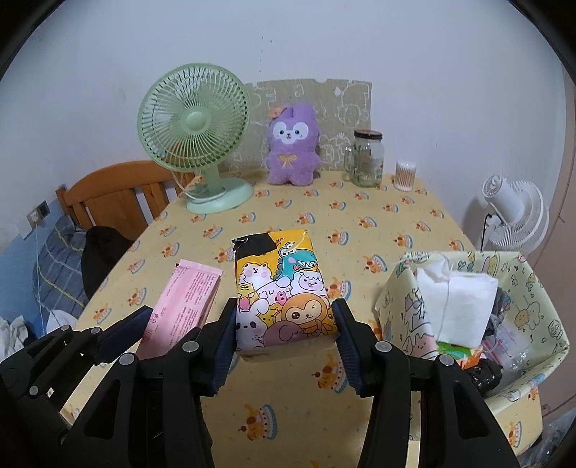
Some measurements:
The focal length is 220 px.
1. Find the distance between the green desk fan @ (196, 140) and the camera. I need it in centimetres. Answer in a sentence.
The z-distance from the camera to the green desk fan @ (196, 140) is 34.3 centimetres.
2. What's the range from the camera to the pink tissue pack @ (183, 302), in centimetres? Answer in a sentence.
The pink tissue pack @ (183, 302) appears at a camera distance of 13.4 centimetres.
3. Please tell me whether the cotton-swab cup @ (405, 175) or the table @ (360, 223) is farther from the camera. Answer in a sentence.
From the camera's viewpoint, the farther of the cotton-swab cup @ (405, 175) and the table @ (360, 223) is the cotton-swab cup.
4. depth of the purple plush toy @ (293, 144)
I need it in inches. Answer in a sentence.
The distance between the lens and the purple plush toy @ (293, 144) is 19.7 inches.
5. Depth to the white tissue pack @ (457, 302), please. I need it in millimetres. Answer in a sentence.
The range from the camera to the white tissue pack @ (457, 302) is 148 millimetres.
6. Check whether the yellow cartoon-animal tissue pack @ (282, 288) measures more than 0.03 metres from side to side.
yes
